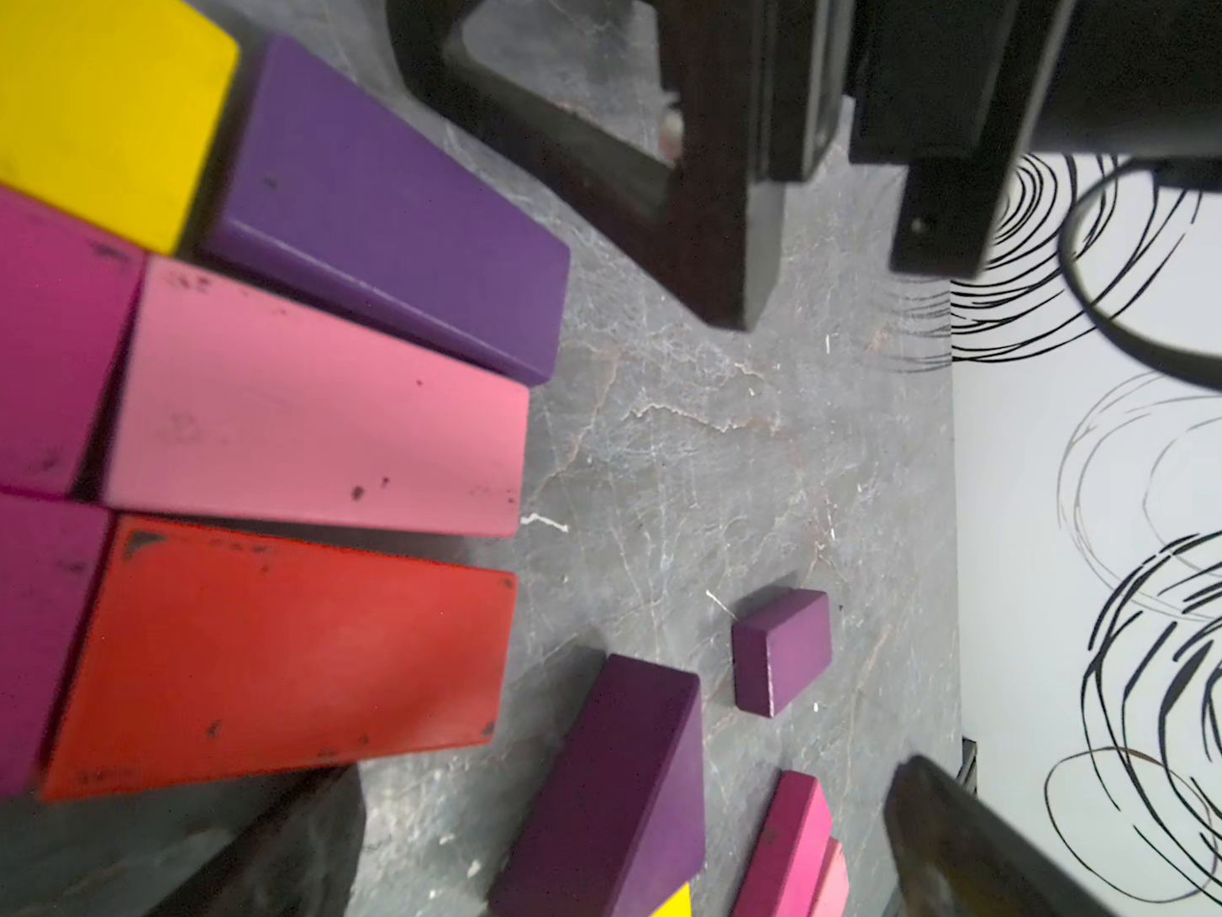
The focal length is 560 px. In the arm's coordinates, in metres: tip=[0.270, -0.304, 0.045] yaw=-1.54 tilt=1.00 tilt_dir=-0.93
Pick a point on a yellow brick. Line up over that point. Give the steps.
Yellow brick: at (40, 65)
Going straight down, the gripper lands at: (526, 742)
Offset right in the image ≈ -0.068 m
Offset up in the image ≈ 0.090 m
Image right, in the arm's axes = (cos(yaw), sin(yaw)) = (cos(-1.54), sin(-1.54)) = (0.031, -1.000)
Image up, in the arm's axes = (-sin(yaw), cos(yaw)) = (1.000, 0.031)
Move = offset right × image right + offset up × image up = -0.068 × (0.031, -1.000) + 0.090 × (1.000, 0.031) = (0.088, 0.071) m
Goal = tip + move = (0.270, -0.304) + (0.088, 0.071) = (0.358, -0.233) m
Length of the move = √(0.088² + 0.071²) = 0.113 m
Lined up before moving (within 0.02 m)? 0.113 ≥ 0.02, so no
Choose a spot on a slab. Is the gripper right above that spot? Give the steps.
Slab: at (287, 416)
Going straight down, the gripper lands at: (526, 742)
Offset right in the image ≈ -0.043 m
Offset up in the image ≈ 0.056 m
Image right, in the arm's axes = (cos(yaw), sin(yaw)) = (cos(-1.54), sin(-1.54)) = (0.031, -1.000)
Image up, in the arm's axes = (-sin(yaw), cos(yaw)) = (1.000, 0.031)
Move = offset right × image right + offset up × image up = -0.043 × (0.031, -1.000) + 0.056 × (1.000, 0.031) = (0.055, 0.045) m
Goal = tip + move = (0.270, -0.304) + (0.055, 0.045) = (0.325, -0.259) m
Length of the move = √(0.055² + 0.045²) = 0.071 m
Lined up (within 0.02 m)? 0.071 ≥ 0.02, so no
